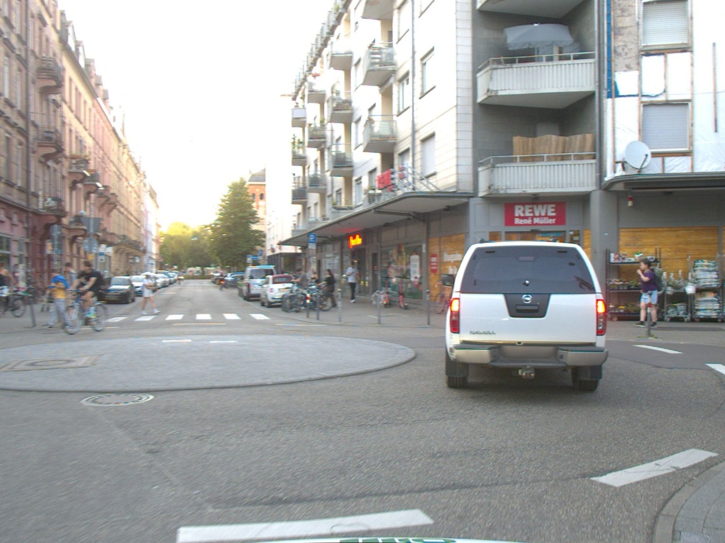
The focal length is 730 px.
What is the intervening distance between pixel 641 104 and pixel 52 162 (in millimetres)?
33284

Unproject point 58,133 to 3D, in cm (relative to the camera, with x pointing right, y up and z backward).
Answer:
(-1646, 711, -3946)

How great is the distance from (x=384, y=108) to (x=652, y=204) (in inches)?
553

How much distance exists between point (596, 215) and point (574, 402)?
13.7 metres

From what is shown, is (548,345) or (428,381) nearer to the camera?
(548,345)

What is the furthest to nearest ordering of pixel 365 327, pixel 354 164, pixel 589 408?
pixel 354 164 → pixel 365 327 → pixel 589 408

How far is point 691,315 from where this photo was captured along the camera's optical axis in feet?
63.8

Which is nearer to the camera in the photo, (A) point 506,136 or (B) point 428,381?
(B) point 428,381

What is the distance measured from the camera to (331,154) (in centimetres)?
4458

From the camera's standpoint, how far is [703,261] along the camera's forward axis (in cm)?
1922

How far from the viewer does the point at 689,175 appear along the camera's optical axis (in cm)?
1831

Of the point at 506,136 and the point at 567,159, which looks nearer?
the point at 567,159

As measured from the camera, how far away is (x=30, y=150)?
3633 centimetres

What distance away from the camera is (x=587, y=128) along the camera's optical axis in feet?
70.8

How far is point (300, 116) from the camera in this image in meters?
52.5

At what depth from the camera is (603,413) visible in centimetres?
756

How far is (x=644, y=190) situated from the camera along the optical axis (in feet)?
62.1

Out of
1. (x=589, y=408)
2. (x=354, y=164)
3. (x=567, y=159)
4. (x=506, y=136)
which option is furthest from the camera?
(x=354, y=164)

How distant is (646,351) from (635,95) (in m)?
10.1

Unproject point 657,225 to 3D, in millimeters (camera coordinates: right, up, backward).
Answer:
(8199, 1223, -20343)

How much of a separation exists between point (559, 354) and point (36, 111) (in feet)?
120

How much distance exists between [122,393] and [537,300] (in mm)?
4951

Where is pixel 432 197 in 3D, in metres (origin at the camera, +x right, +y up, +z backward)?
(2.13, 2.16, -22.27)
